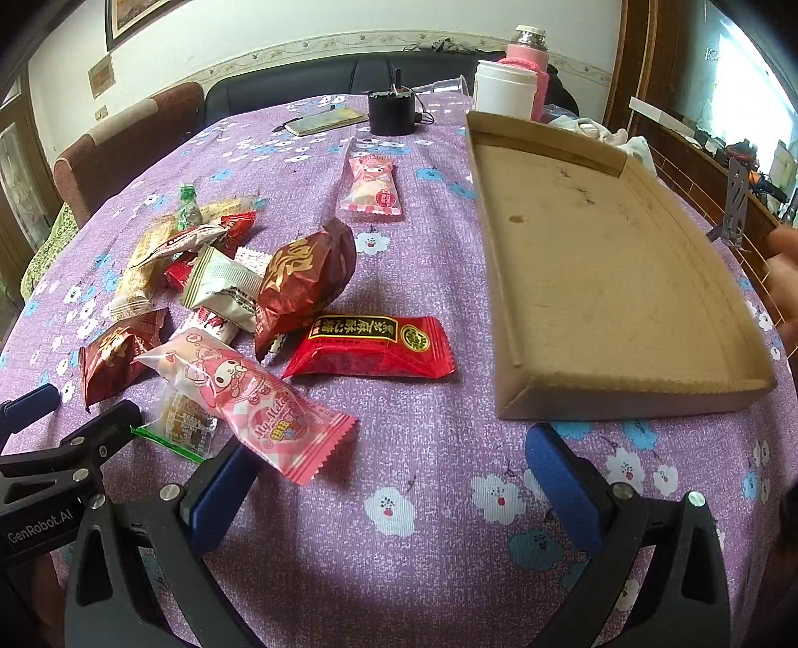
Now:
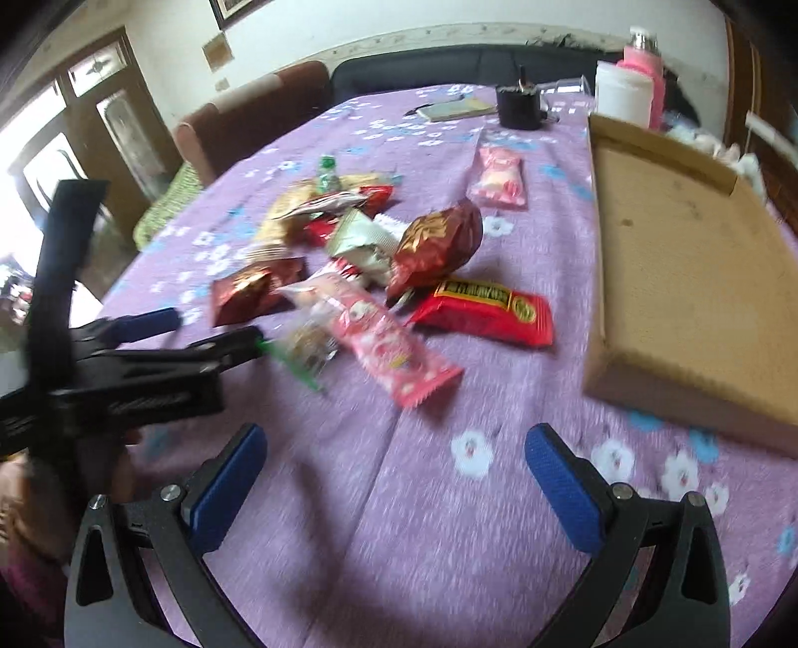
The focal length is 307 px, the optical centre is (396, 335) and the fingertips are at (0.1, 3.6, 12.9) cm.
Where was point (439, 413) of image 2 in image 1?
[342, 476]
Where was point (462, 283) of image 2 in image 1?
[338, 318]
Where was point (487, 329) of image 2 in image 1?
[376, 368]
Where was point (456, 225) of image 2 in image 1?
[324, 253]
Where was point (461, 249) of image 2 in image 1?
[332, 280]
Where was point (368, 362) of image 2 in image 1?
[246, 437]
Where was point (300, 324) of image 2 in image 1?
[170, 397]
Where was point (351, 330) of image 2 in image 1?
[221, 399]
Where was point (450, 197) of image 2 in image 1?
[318, 215]
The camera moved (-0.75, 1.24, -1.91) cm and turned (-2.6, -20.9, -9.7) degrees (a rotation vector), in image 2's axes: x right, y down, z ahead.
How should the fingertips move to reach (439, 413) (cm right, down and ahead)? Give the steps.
Match in image 1: (342, 476)
Lens distortion: too large to triangulate
Depth ≈ 12.4 cm
Right of the camera ≈ 1.8 cm
Down from the camera ≈ 3.3 cm
From the fingertips = (right, down, depth) − fingertips = (1.8, 3.3, 12.4) − (0.1, 3.6, 12.9) = (1.7, -0.3, -0.5) cm
Is that point where the fingertips would close? yes
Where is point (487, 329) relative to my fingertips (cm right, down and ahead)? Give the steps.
Match in image 1: (376, 368)
Lens distortion: small
Without the rotation = (376, 368) rotated by (2.6, 20.9, 9.7) degrees = (486, 361)
Parallax in y = 361 − 329 = 32 px
Pixels from centre = 361 − 335 = 26 px
Depth = (focal length × move down − pixels from centre × move ahead) ÷ parallax = (307 × 1.24 − 26 × (-1.91)) ÷ 32 = (380.68 − (-49.66)) ÷ 32 = 430.34 ÷ 32 = 13.4 cm
Right of the camera = (x − centre x) × depth ÷ focal length = (487 − 396) × 13.4 ÷ 307 = 4.0 cm
Down from the camera = (y − centre y) × depth ÷ focal length = (329 − 335) × 13.4 ÷ 307 = -0.3 cm
From the fingertips = (right, down, depth) − fingertips = (4.0, -0.3, 13.4) − (0.1, 3.6, 12.9) = (3.9, -3.9, 0.5) cm
Is that point where the fingertips would close? no
